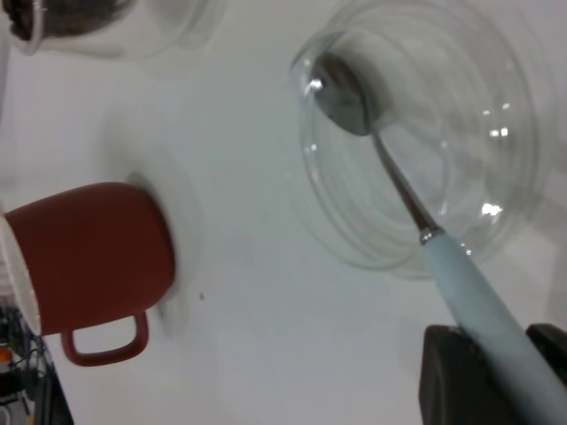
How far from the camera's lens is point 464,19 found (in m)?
0.150

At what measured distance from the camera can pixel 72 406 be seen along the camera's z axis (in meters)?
0.839

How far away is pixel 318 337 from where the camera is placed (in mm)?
247

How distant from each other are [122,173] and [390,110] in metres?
0.272

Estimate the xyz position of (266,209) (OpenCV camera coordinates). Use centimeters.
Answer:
(-0.6, -0.4, 25.6)

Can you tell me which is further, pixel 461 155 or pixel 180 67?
pixel 180 67

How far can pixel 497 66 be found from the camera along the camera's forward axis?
146 mm

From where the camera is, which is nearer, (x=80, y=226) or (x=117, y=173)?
(x=80, y=226)

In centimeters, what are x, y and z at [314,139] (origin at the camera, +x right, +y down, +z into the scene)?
(1.4, -3.1, 21.4)

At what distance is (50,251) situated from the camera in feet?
1.028

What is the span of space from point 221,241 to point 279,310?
5.7cm

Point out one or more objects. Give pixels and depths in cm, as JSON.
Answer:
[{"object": "lid", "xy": [496, 115], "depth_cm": 14.9}]

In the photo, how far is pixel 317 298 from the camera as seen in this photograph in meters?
0.240

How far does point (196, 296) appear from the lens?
0.349 metres

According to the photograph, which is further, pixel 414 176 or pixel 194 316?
pixel 194 316

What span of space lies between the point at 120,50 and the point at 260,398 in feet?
0.767

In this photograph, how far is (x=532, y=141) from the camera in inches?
5.64

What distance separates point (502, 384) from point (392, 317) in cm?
9.7
